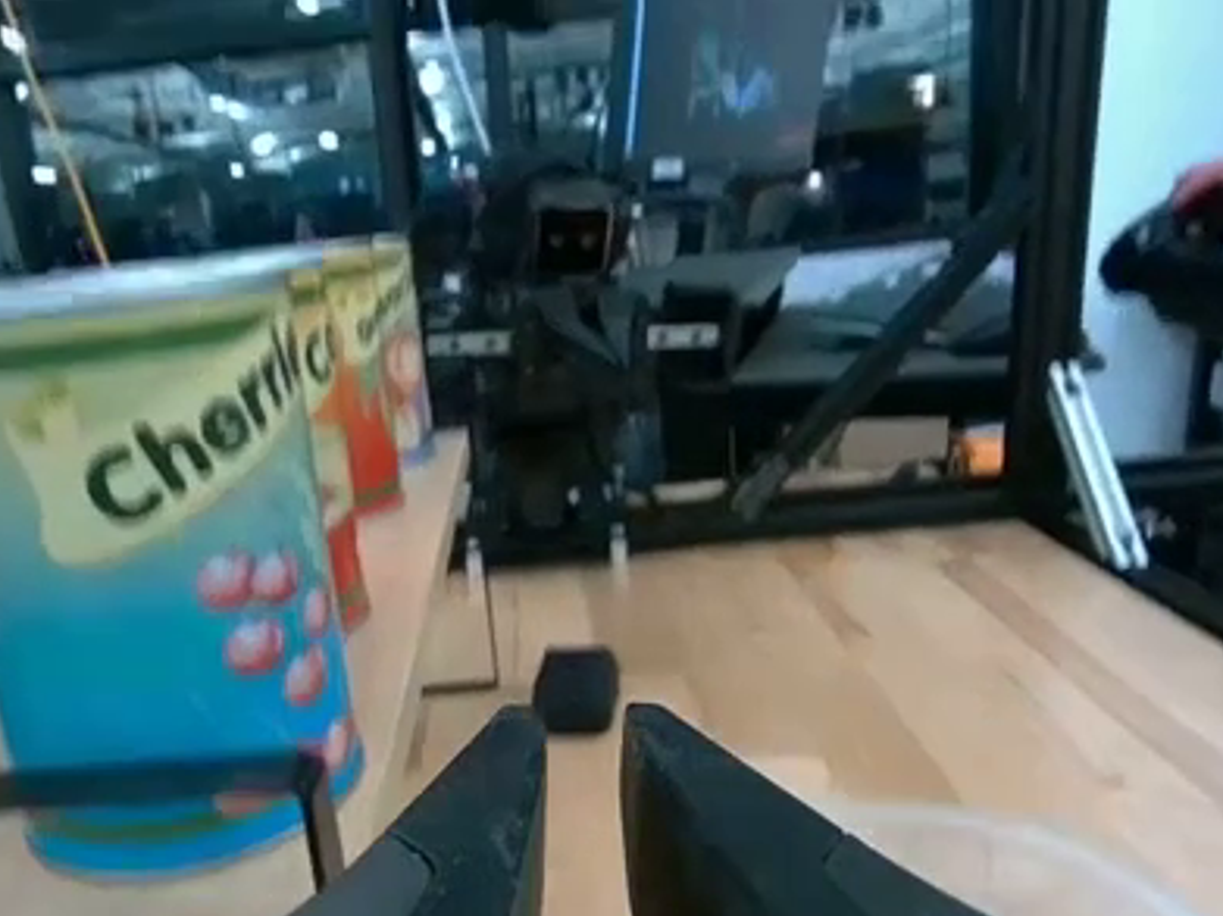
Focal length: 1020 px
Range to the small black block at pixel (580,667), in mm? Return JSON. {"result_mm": 534}
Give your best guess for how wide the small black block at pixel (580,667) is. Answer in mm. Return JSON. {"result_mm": 43}
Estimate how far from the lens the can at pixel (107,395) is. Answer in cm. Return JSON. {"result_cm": 15.0}
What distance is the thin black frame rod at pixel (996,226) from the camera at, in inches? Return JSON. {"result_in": 26.7}
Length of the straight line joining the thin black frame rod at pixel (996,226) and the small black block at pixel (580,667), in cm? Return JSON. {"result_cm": 43.3}
